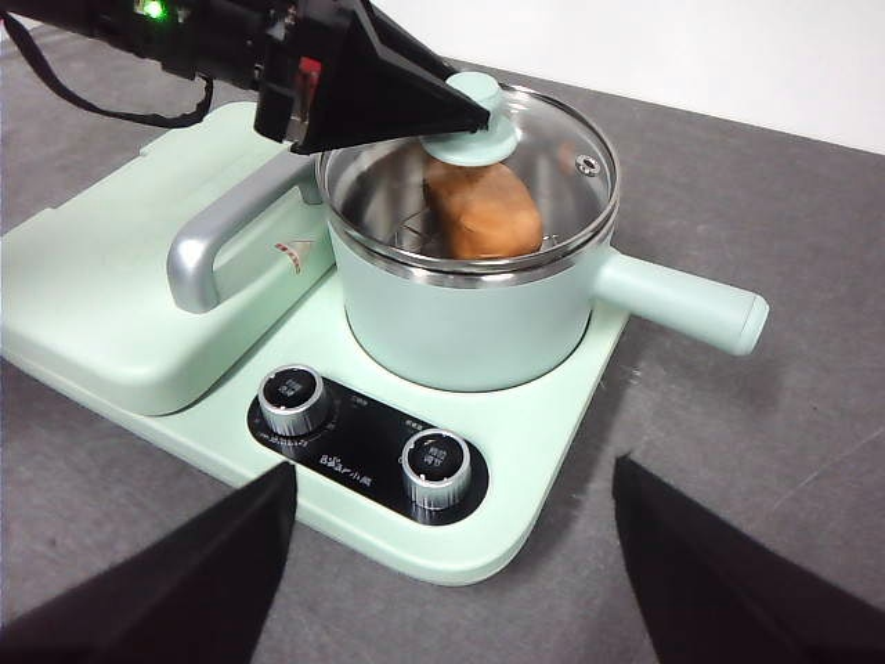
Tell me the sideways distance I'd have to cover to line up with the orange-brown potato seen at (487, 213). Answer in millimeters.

17mm to the right.

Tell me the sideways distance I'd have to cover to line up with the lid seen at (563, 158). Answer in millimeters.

61mm to the right.

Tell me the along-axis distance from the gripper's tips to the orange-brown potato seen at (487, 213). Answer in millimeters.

220mm.

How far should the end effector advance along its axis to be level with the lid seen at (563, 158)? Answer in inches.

10.0in.

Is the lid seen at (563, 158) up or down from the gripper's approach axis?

Up.

